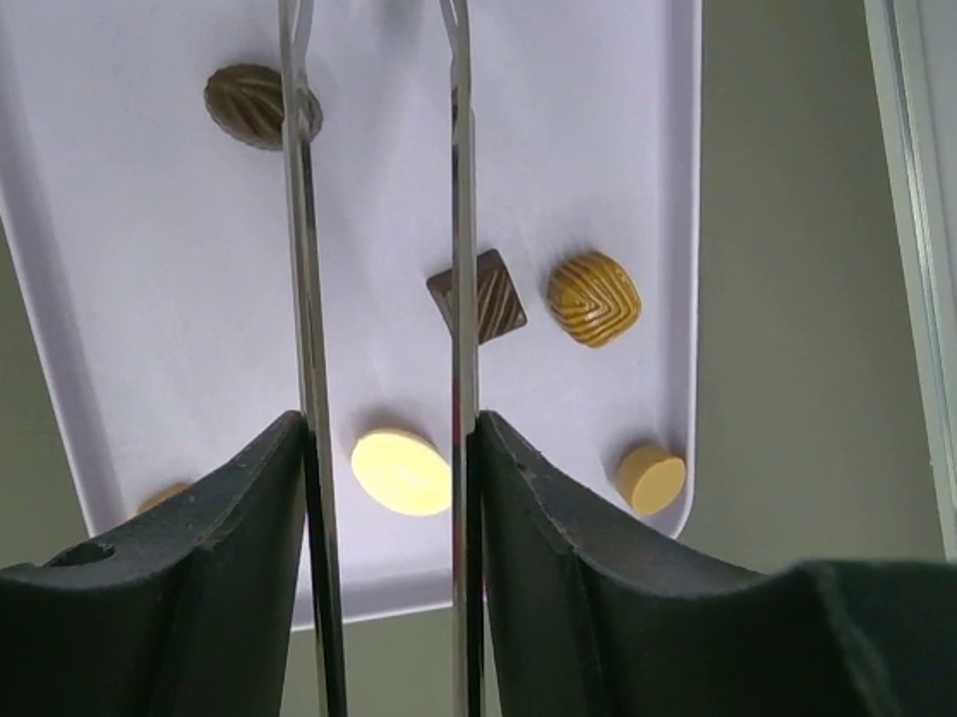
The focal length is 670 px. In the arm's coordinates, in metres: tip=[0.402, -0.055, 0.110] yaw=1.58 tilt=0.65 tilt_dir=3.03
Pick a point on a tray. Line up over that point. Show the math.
Tray: pixel (93, 26)
Where the gripper would land: (370, 333)
Gap right in the picture ≈ -0.084 m
Gap up in the picture ≈ 0.098 m
Picture right, in the arm's axes = (cos(yaw), sin(yaw)) = (cos(1.58), sin(1.58)) = (-0.009, 1.000)
Picture up, in the arm's axes = (-sin(yaw), cos(yaw)) = (-1.000, -0.009)
Move = gap right * picture right + gap up * picture up = -0.084 * (-0.009, 1.000) + 0.098 * (-1.000, -0.009) = (-0.097, -0.085) m
New position = tip + move = (0.402, -0.055) + (-0.097, -0.085) = (0.305, -0.140) m
Length of the move = sqrt((-0.097)^2 + (-0.085)^2) = 0.129 m
Lined up before moving (within 0.02 m)? 0.129 >= 0.02, so no
